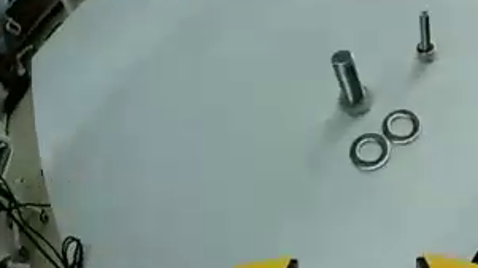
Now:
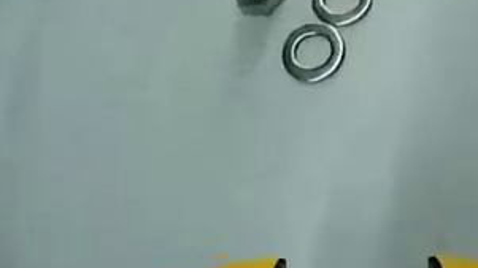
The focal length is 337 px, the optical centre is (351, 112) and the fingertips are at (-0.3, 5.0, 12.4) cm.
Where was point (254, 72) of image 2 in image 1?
[329, 149]
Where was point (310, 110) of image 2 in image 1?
[352, 189]
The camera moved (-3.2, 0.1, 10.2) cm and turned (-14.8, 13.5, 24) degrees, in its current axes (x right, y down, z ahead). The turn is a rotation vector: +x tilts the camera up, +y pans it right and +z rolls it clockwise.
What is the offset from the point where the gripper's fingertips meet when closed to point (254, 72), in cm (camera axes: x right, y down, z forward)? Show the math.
In image 1: (329, 149)
Lens distortion: too large to triangulate
Depth by eye ≈ 19.3 cm
Right of the camera ≈ -5.8 cm
Down from the camera ≈ -2.3 cm
From the fingertips = (right, down, depth) - fingertips = (-5.8, -2.3, 19.3) - (-0.3, 5.0, 12.4) = (-5.5, -7.3, 6.9) cm
Would the fingertips close on that exact spot? no
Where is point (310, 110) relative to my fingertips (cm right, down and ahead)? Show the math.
In image 1: (352, 189)
Lens distortion: small
Corrected for the turn = (352, 189) rotated by (14.8, -13.5, -24) degrees = (287, 113)
Parallax in x = 287 - 310 = -23 px
Pixels from centre = 287 - 351 = -64 px
Depth = (focal length × move right - pixels from centre × move ahead) / parallax = (337 × (-3.2) - (-64) × 10.2) / (-23) = (-1078.4 - (-652.8)) / (-23) = -425.6 / (-23) = 18.5 cm
Right of the camera = (x - centre x) × depth / focal length = (310 - 351) × 18.5 / 337 = -2.3 cm
Down from the camera = (y - centre y) × depth / focal length = (110 - 112) × 18.5 / 337 = -0.1 cm
From the fingertips = (right, down, depth) - fingertips = (-2.3, -0.1, 18.5) - (-0.3, 5.0, 12.4) = (-2.0, -5.1, 6.1) cm
Would the fingertips close on that exact spot? no
